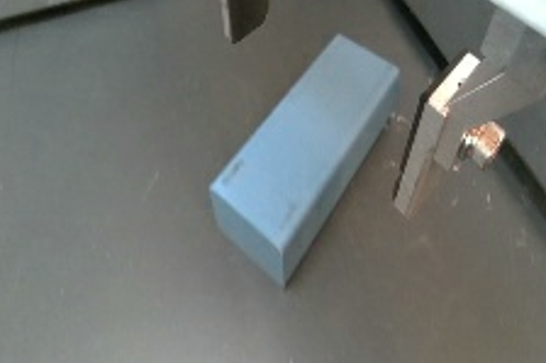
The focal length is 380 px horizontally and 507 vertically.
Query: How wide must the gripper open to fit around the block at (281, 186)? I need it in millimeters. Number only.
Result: 46
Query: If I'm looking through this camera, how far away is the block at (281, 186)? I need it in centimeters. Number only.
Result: 16.2
